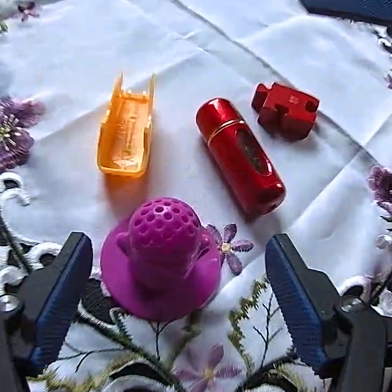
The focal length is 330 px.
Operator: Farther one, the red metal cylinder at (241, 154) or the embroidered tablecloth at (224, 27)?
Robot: the embroidered tablecloth
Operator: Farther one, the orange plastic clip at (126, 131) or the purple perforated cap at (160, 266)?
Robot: the orange plastic clip
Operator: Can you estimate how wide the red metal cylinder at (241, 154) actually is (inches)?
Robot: about 1.1 inches
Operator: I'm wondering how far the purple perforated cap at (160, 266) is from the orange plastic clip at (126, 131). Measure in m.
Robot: about 0.087 metres
